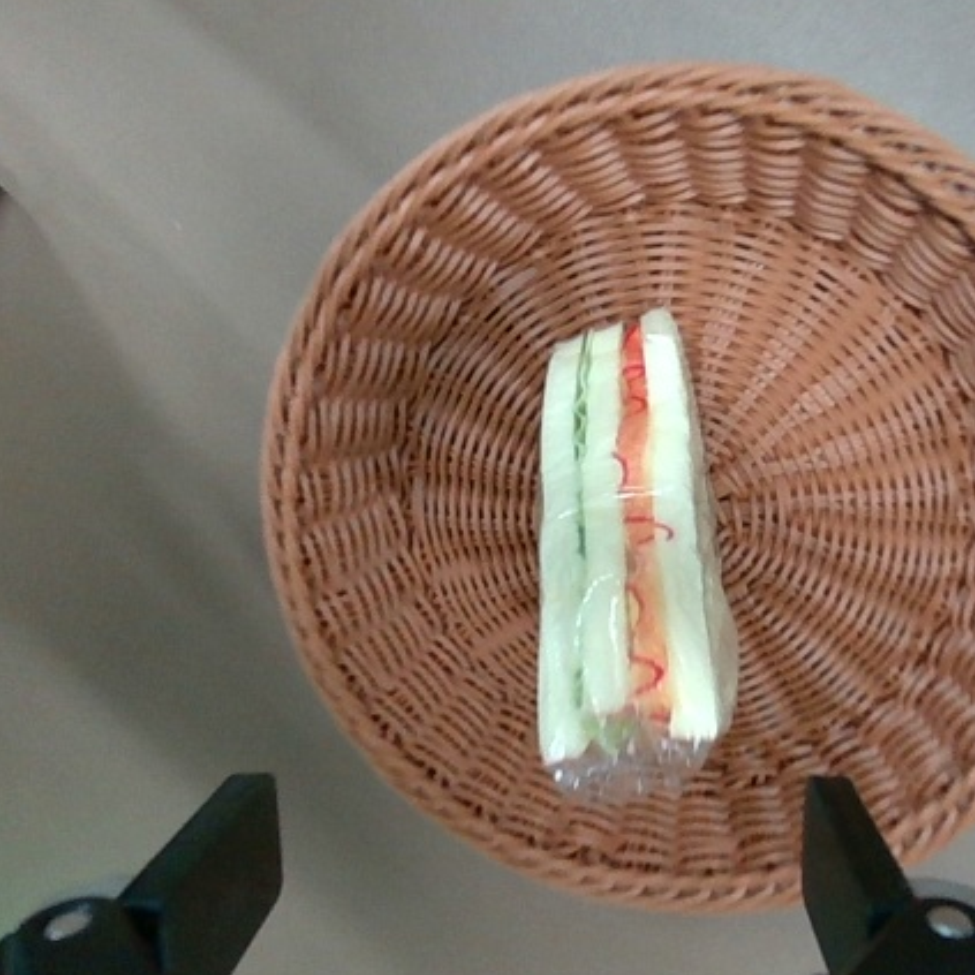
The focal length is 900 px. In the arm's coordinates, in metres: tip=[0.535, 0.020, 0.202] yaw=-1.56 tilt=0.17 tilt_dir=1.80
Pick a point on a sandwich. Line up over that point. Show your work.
Sandwich: pixel (628, 549)
Spot straight below the gripper: (623, 620)
Gap right in the picture ~ -0.002 m
Gap up in the picture ~ 0.017 m
Picture right, in the arm's axes = (cos(yaw), sin(yaw)) = (cos(-1.56), sin(-1.56)) = (0.011, -1.000)
Picture up, in the arm's axes = (-sin(yaw), cos(yaw)) = (1.000, 0.011)
Move = gap right * picture right + gap up * picture up = -0.002 * (0.011, -1.000) + 0.017 * (1.000, 0.011) = (0.017, 0.002) m
Target = tip + move = (0.535, 0.020) + (0.017, 0.002) = (0.552, 0.022) m
Length of the move = sqrt(0.017**2 + 0.002**2) = 0.017 m
Lined up already (within 0.02 m)? 0.017 < 0.02, so yes
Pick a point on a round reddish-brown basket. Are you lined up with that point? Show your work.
Round reddish-brown basket: pixel (955, 286)
Spot straight below the gripper: (623, 620)
Gap right in the picture ~ 0.100 m
Gap up in the picture ~ 0.094 m
Picture right, in the arm's axes = (cos(yaw), sin(yaw)) = (cos(-1.56), sin(-1.56)) = (0.011, -1.000)
Picture up, in the arm's axes = (-sin(yaw), cos(yaw)) = (1.000, 0.011)
Move = gap right * picture right + gap up * picture up = 0.100 * (0.011, -1.000) + 0.094 * (1.000, 0.011) = (0.095, -0.099) m
Target = tip + move = (0.535, 0.020) + (0.095, -0.099) = (0.630, -0.079) m
Length of the move = sqrt(0.095**2 + (-0.099)**2) = 0.137 m
Lined up (within 0.02 m)? 0.137 >= 0.02, so no
